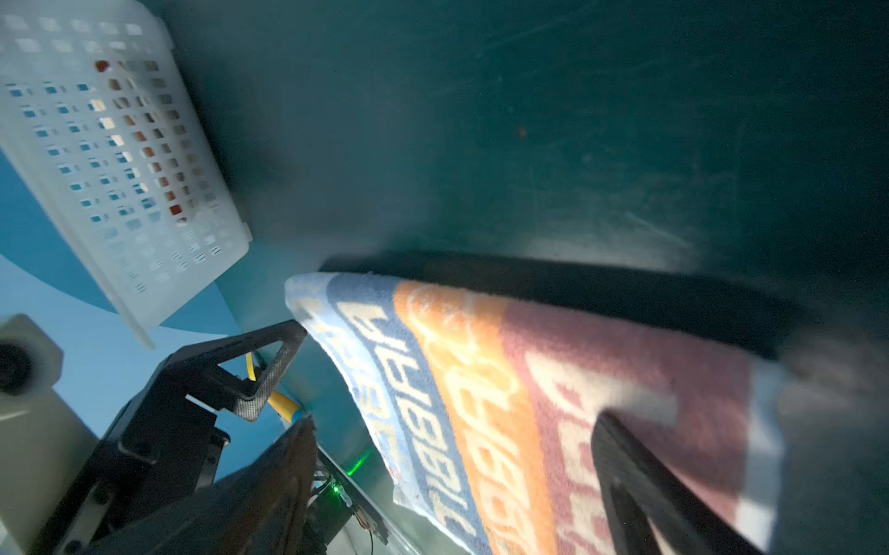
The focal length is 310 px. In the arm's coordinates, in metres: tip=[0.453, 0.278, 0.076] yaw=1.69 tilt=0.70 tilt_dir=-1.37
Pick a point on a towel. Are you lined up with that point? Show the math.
Towel: pixel (483, 380)
Going straight down, the gripper lands at: (501, 367)
Gap right in the picture ≈ -0.009 m
Gap up in the picture ≈ -0.015 m
Picture right, in the arm's axes = (cos(yaw), sin(yaw)) = (cos(1.69), sin(1.69)) = (-0.119, 0.993)
Picture up, in the arm's axes = (-sin(yaw), cos(yaw)) = (-0.993, -0.119)
Move = gap right × picture right + gap up × picture up = -0.009 × (-0.119, 0.993) + (-0.015) × (-0.993, -0.119) = (0.016, -0.007) m
Goal = tip + move = (0.453, 0.278) + (0.016, -0.007) = (0.469, 0.271) m
Distance to move = √(0.016² + (-0.007)²) = 0.017 m
Lined up (within 0.02 m)? 0.017 < 0.02, so yes
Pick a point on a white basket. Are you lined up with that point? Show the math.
White basket: pixel (103, 141)
Going straight down, the gripper lands at: (501, 367)
Gap right in the picture ≈ -0.274 m
Gap up in the picture ≈ 0.052 m
Picture right, in the arm's axes = (cos(yaw), sin(yaw)) = (cos(1.69), sin(1.69)) = (-0.119, 0.993)
Picture up, in the arm's axes = (-sin(yaw), cos(yaw)) = (-0.993, -0.119)
Move = gap right × picture right + gap up × picture up = -0.274 × (-0.119, 0.993) + 0.052 × (-0.993, -0.119) = (-0.019, -0.278) m
Goal = tip + move = (0.453, 0.278) + (-0.019, -0.278) = (0.434, 0.000) m
Distance to move = √((-0.019)² + (-0.278)²) = 0.279 m
Lined up (within 0.02 m)? 0.279 ≥ 0.02, so no
